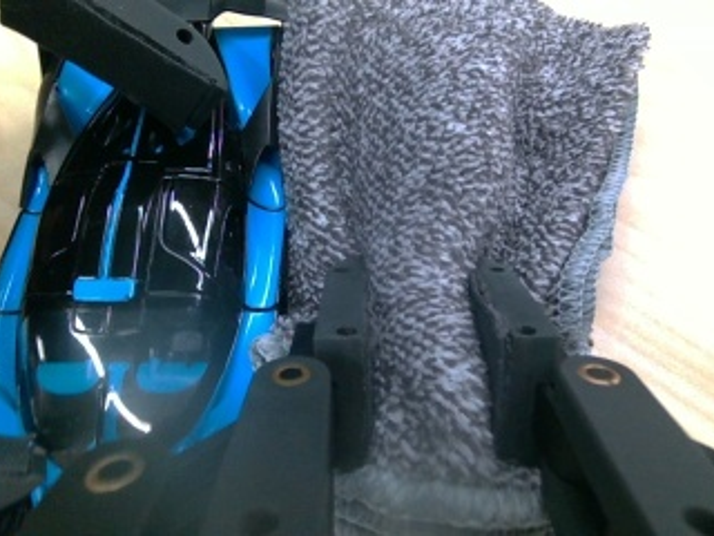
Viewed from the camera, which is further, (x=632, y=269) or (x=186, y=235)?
(x=632, y=269)

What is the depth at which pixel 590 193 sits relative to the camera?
98mm

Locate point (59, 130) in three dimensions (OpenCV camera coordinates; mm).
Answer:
(-71, -33, 116)

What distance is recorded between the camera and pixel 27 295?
0.099m

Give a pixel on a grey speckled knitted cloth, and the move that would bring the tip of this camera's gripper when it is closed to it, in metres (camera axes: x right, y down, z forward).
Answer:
[436,168], offset (0.001, -0.024, -0.028)

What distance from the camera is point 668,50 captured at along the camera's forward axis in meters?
0.158

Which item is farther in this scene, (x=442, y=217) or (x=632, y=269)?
(x=632, y=269)

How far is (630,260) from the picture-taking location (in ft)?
0.418

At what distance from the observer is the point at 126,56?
9.5 cm

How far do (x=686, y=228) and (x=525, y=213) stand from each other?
68 mm

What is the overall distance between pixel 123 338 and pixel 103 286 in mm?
11

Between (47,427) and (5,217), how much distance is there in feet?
0.249

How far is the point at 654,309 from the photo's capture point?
0.399 ft

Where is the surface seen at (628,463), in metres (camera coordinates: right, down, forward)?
(0.028, 0.020, 0.049)

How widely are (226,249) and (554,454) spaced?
0.072 m

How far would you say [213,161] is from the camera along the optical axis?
4.21 inches

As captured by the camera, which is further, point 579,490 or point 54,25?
point 54,25

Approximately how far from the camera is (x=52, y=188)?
0.347ft
